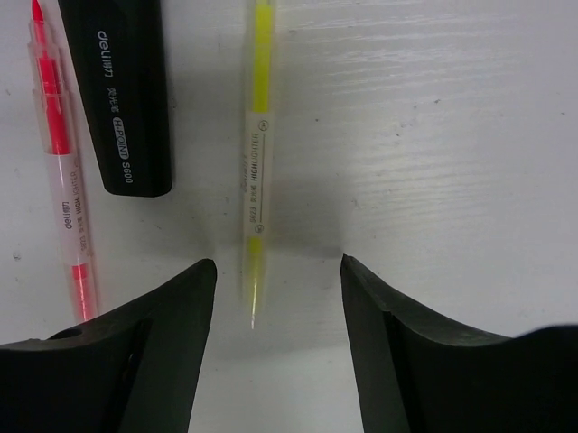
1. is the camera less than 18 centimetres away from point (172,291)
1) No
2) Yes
2
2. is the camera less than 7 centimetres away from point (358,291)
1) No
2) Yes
1
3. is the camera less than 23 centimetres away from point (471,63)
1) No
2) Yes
2
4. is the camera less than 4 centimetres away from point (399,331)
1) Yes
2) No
2
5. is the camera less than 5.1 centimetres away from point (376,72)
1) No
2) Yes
1
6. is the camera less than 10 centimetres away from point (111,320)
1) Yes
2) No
1
